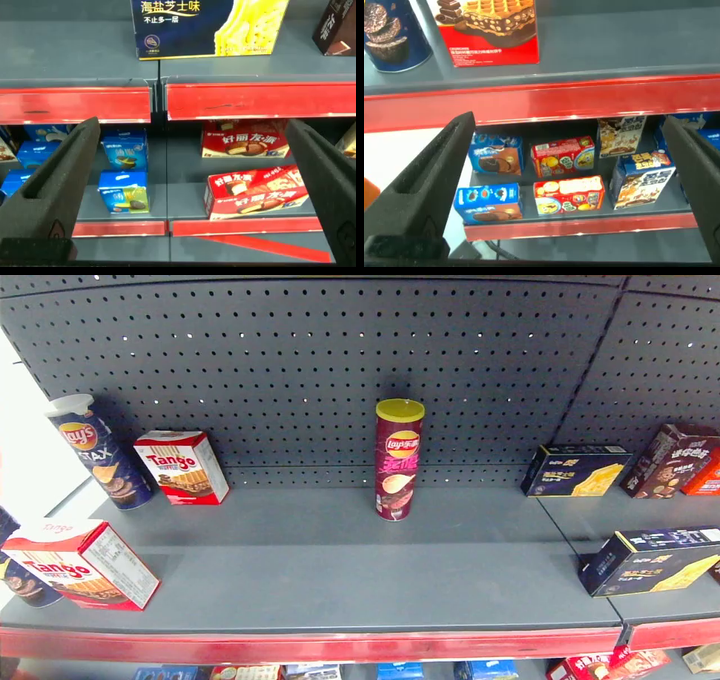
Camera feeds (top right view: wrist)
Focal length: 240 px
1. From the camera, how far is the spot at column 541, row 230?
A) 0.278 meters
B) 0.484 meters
B
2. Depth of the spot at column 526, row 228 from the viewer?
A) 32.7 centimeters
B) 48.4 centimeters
B
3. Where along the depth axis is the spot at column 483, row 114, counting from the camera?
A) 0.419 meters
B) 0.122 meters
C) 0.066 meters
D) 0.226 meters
D
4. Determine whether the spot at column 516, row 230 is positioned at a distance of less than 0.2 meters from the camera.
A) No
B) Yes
A
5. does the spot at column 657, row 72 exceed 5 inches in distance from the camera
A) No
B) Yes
B
